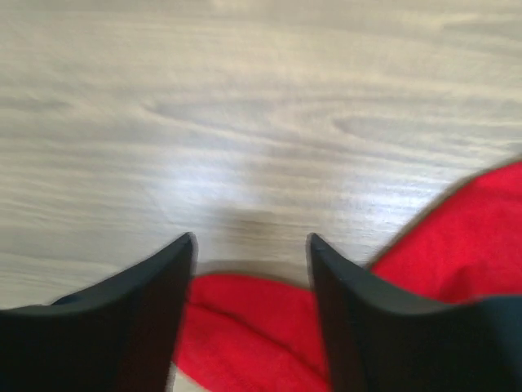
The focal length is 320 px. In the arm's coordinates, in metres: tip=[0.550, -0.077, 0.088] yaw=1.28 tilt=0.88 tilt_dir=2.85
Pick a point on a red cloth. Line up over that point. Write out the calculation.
Red cloth: at (250, 336)
Where the gripper would land: (254, 229)
Gap right in the image ≈ -0.003 m
Gap up in the image ≈ -0.070 m
Image right, in the arm's axes = (cos(yaw), sin(yaw)) = (cos(1.28), sin(1.28)) = (0.287, 0.958)
Image up, in the arm's axes = (-sin(yaw), cos(yaw)) = (-0.958, 0.287)
Move = gap right · image right + gap up · image up = -0.003 · (0.287, 0.958) + (-0.070) · (-0.958, 0.287) = (0.066, -0.023) m
Goal = tip + move = (0.550, -0.077) + (0.066, -0.023) = (0.616, -0.100) m
Distance to move = √(0.066² + (-0.023)²) = 0.070 m
Lined up already (within 0.02 m)? 0.070 ≥ 0.02, so no
